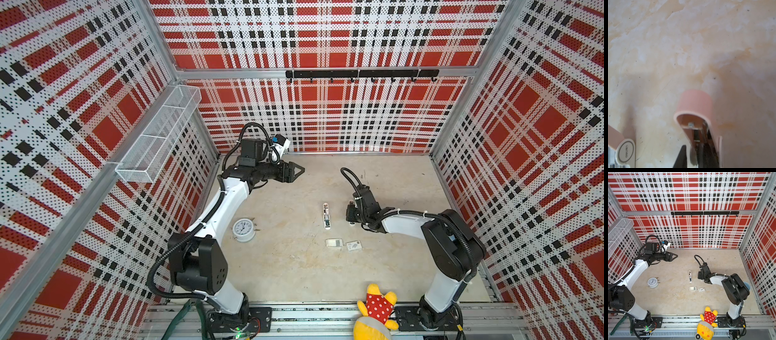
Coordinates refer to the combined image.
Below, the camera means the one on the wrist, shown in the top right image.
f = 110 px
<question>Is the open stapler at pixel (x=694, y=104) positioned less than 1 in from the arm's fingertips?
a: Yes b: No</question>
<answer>b</answer>
